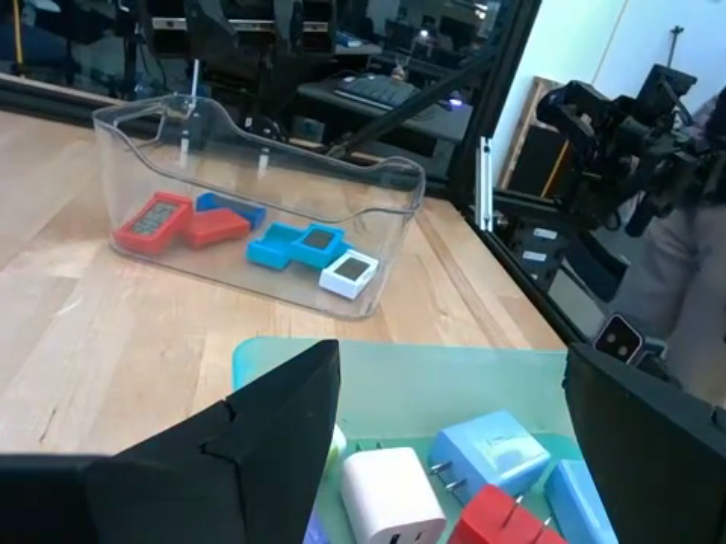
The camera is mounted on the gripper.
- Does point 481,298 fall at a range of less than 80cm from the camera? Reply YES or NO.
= YES
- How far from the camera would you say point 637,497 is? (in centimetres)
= 7.4
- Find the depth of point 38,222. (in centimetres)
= 43.0
